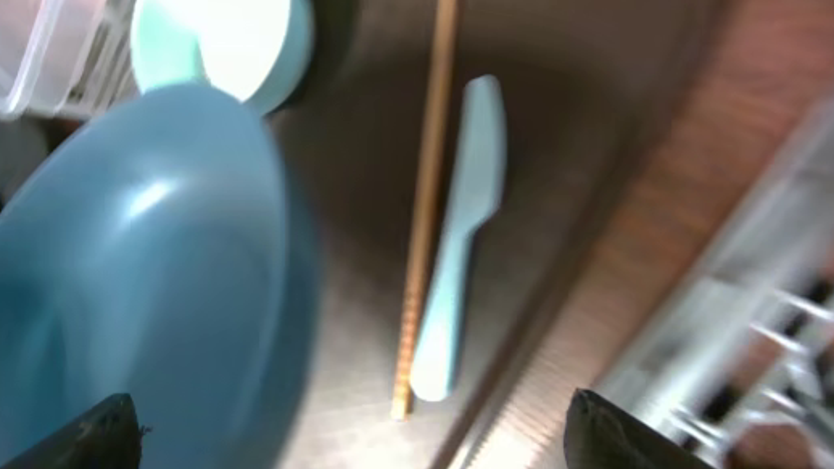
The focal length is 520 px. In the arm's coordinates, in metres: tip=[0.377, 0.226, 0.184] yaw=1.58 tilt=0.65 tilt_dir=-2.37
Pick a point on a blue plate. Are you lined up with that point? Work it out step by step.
Blue plate: pixel (134, 294)
Spot straight below the gripper: (535, 323)
Gap right in the picture ~ -0.136 m
Gap up in the picture ~ 0.017 m
Picture right, in the arm's axes = (cos(yaw), sin(yaw)) = (cos(1.58), sin(1.58)) = (-0.009, 1.000)
Picture up, in the arm's axes = (-sin(yaw), cos(yaw)) = (-1.000, -0.009)
Move = gap right * picture right + gap up * picture up = -0.136 * (-0.009, 1.000) + 0.017 * (-1.000, -0.009) = (-0.016, -0.136) m
Target = tip + move = (0.377, 0.226) + (-0.016, -0.136) = (0.361, 0.090) m
Distance to move = sqrt((-0.016)**2 + (-0.136)**2) = 0.137 m
Lined up (within 0.02 m)? 0.137 >= 0.02, so no
